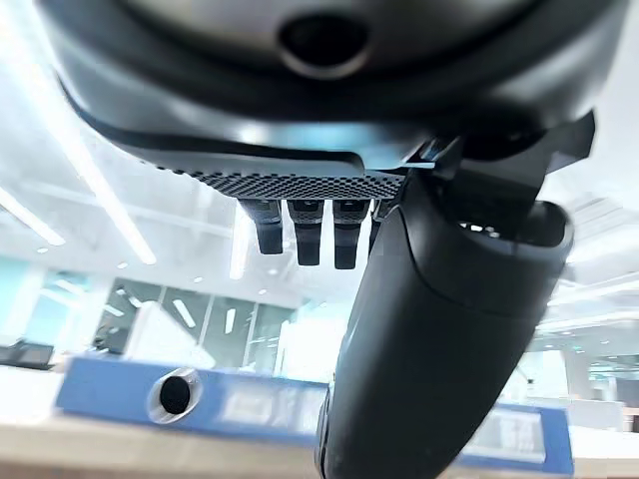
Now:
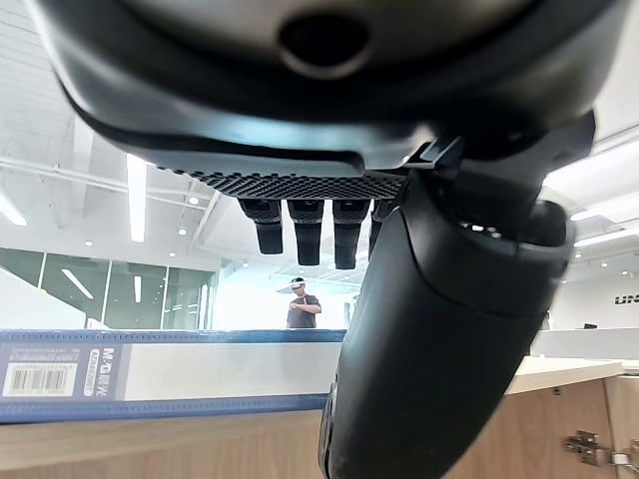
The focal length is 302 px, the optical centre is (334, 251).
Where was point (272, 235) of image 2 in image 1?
on the gripper
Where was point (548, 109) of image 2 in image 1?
on the gripper
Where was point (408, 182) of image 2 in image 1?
on the gripper
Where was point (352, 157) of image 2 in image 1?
on the gripper
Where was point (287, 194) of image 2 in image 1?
on the gripper
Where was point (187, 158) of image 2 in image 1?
on the gripper
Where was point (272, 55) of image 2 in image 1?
on the gripper
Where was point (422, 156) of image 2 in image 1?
on the gripper
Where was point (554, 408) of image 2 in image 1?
out of view
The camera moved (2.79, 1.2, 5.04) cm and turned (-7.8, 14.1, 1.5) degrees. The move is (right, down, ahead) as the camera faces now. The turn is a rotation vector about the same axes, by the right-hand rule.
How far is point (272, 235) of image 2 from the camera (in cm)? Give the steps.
Same point in image 1: it moves with the camera, so can't triangulate
Depth by eye ~ 15.0 cm
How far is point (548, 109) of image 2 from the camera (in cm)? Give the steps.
Same point in image 1: it moves with the camera, so can't triangulate
Depth by eye ~ 4.9 cm
